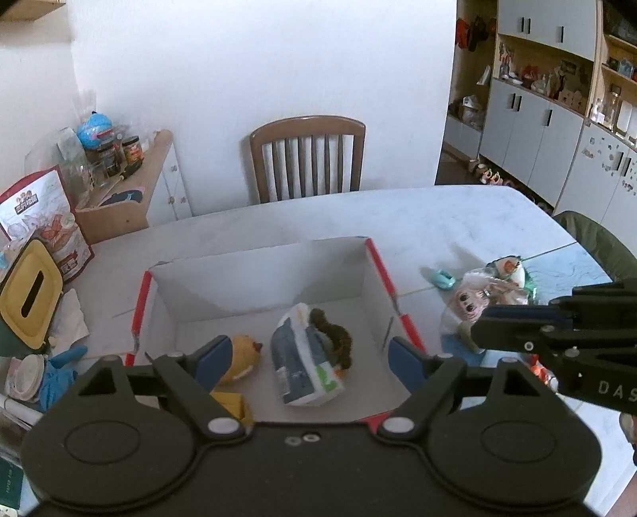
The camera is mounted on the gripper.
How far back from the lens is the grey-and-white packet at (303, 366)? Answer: Roughly 30.1 centimeters
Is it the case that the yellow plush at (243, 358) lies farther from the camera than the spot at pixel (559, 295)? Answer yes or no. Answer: No
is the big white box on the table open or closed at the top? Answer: open
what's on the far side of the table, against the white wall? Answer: It's a brown wooden chair with a slatted back.
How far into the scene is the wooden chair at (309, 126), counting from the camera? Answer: Roughly 101.7 centimeters
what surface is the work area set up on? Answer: A white marble-look table.
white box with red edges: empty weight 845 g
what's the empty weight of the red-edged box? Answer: 845 g
